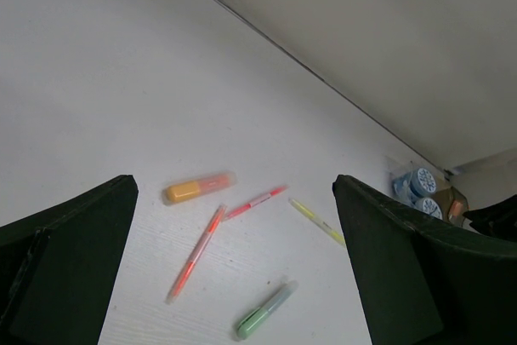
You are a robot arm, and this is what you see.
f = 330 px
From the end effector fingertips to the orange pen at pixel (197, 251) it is 33.1 cm.
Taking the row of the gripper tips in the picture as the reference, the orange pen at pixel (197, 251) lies below it.
